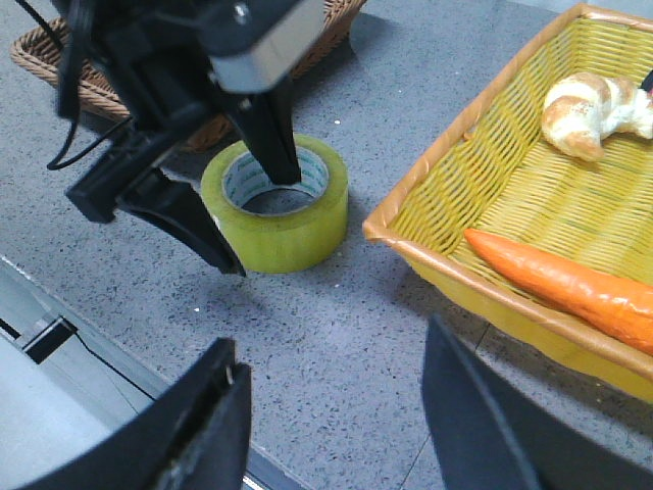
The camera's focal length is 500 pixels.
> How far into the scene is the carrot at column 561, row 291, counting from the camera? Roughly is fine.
The carrot at column 561, row 291 sits about 31 centimeters away.
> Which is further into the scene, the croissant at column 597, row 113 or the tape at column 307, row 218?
That would be the croissant.
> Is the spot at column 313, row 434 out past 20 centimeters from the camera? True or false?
true
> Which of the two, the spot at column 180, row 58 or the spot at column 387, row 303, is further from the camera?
Looks like the spot at column 387, row 303.
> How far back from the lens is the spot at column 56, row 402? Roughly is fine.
117 centimeters or so.
